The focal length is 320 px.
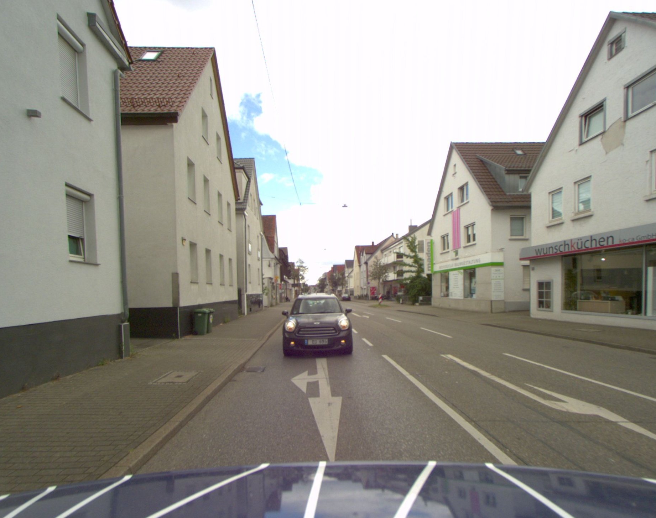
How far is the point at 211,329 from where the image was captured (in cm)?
1211

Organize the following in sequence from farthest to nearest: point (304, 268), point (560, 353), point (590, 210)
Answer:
point (304, 268)
point (590, 210)
point (560, 353)

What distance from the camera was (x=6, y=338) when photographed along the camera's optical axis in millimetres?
4499

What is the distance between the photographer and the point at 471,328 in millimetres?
13589

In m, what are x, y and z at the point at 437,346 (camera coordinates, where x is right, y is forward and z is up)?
(3.13, 9.10, -2.53)

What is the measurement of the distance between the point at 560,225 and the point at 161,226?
16506 millimetres

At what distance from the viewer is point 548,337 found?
11045 mm

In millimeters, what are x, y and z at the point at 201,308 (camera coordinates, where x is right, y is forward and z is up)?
(-5017, 12558, -2003)

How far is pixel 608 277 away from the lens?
52.8ft

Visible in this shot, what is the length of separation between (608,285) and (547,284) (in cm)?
312

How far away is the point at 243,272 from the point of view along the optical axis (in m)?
22.0

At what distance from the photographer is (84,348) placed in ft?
19.8

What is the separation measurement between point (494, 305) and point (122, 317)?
19785 millimetres

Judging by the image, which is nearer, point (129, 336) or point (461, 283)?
point (129, 336)

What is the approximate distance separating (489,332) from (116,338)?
12149mm

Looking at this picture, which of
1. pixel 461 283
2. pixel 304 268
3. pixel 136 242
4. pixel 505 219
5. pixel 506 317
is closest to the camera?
pixel 136 242

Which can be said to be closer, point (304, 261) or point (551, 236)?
point (551, 236)

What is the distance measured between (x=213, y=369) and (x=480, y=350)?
22.1 ft

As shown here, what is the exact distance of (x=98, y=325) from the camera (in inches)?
258

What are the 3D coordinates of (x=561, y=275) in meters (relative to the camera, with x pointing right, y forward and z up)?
(10.49, 14.82, -0.82)

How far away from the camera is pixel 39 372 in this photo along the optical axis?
4982 millimetres

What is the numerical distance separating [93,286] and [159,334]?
4221mm

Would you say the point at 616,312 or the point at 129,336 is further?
the point at 616,312
